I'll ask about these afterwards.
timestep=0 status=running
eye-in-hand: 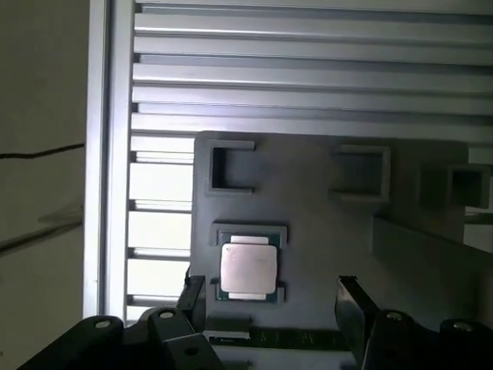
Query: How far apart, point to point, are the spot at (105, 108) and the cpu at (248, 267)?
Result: Around 17.1 cm.
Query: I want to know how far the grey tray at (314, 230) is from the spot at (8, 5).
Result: Around 130.3 cm.
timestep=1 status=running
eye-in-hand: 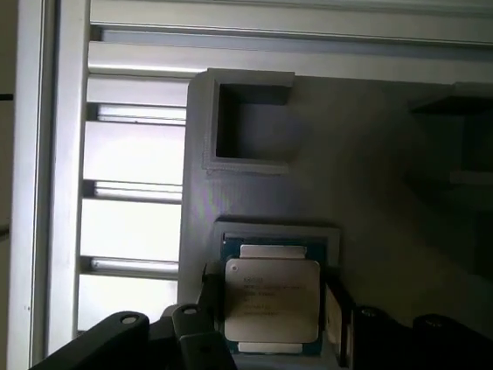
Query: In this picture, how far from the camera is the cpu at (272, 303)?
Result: Around 15.4 cm.
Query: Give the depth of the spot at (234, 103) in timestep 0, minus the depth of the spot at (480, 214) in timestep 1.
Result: 11.0 cm.
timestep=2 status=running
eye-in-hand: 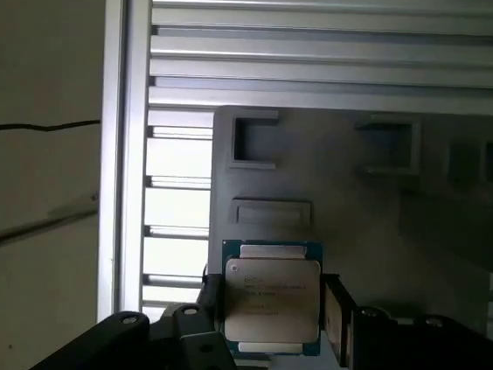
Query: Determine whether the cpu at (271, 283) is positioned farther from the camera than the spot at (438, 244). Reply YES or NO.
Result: NO.
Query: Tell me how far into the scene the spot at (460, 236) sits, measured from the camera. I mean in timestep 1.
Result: Around 16.8 cm.
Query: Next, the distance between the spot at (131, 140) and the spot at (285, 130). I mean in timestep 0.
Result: Around 12.5 cm.
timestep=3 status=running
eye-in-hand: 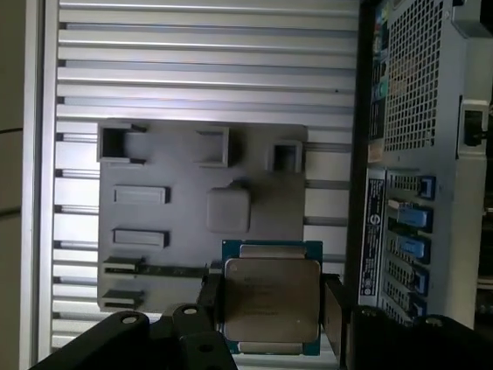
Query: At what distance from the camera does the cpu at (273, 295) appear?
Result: Around 15.6 cm.
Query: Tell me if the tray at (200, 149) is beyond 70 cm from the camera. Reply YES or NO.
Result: NO.
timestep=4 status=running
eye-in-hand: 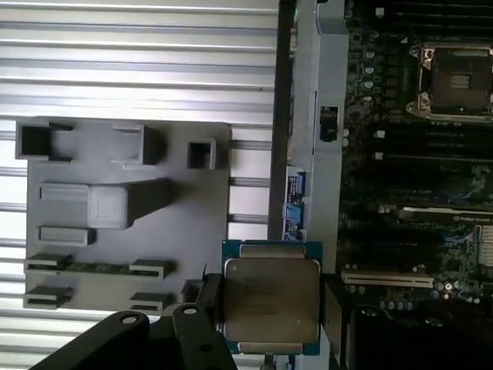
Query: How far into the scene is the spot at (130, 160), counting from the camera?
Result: Around 32.7 cm.
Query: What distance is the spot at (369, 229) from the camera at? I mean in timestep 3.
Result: Around 34.7 cm.
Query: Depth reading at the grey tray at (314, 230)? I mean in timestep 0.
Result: Around 27.5 cm.
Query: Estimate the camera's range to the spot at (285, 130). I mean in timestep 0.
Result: Around 27.6 cm.
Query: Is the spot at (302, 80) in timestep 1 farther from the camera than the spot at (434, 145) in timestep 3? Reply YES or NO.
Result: NO.
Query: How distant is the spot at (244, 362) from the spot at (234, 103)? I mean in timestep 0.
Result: Around 21.0 cm.
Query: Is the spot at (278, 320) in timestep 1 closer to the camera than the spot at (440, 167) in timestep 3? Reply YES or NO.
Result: YES.
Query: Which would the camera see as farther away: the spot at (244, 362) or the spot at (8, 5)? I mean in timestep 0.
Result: The spot at (8, 5).
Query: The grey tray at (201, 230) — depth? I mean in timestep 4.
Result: Around 36.9 cm.
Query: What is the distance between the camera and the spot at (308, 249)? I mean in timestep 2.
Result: Around 16.1 cm.
